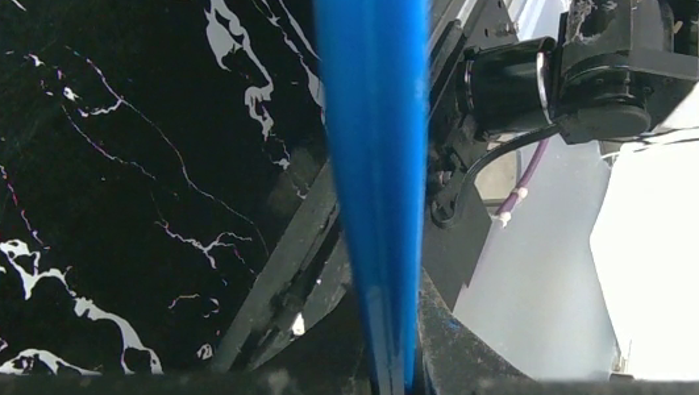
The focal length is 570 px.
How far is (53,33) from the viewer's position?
19.1cm

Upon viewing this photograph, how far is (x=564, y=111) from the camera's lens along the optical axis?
332 mm

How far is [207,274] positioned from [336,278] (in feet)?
0.271

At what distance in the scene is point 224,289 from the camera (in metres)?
0.238

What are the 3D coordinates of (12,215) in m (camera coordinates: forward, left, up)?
(0.179, 0.100, -0.005)

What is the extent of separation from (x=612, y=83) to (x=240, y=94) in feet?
0.666

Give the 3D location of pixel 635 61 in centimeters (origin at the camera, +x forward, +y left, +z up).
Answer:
(29.8, -15.6, 7.4)

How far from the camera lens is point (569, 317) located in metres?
0.569

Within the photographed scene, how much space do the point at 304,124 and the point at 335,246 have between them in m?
0.065

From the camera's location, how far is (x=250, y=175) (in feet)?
0.827

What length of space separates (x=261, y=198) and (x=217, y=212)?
0.96 inches

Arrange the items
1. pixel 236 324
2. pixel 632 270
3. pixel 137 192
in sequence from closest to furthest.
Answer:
pixel 137 192 → pixel 236 324 → pixel 632 270

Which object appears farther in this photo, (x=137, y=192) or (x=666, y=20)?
(x=666, y=20)

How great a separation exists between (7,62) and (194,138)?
0.068m

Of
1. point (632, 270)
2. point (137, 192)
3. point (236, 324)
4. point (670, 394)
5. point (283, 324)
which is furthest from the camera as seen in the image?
point (632, 270)

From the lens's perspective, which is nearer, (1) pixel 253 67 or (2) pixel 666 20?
(1) pixel 253 67

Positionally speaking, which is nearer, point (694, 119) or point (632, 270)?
point (694, 119)

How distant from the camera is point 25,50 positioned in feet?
0.606

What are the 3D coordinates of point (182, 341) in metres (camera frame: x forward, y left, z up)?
(0.221, 0.063, -0.055)

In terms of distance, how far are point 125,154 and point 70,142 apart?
19 mm

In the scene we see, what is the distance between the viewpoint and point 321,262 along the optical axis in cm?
28.8

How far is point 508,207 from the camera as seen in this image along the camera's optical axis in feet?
1.484

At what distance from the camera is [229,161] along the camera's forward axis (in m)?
0.244
